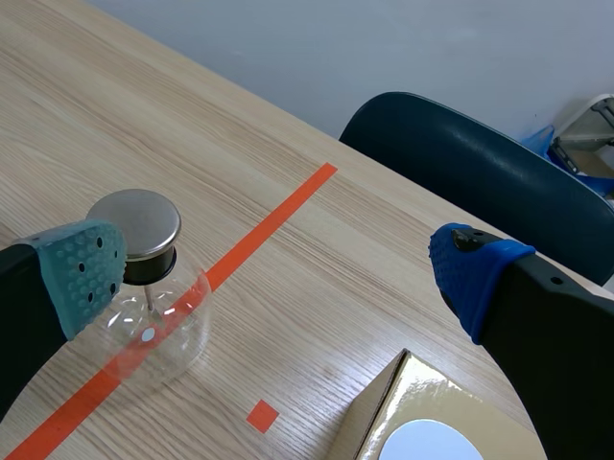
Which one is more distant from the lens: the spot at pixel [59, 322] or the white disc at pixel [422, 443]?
the white disc at pixel [422, 443]

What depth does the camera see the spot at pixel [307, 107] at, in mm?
1207 millimetres

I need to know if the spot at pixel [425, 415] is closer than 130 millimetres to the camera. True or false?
false

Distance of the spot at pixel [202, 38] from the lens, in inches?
36 inches

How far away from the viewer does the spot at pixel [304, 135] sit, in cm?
57 centimetres

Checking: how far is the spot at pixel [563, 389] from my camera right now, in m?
0.07 metres

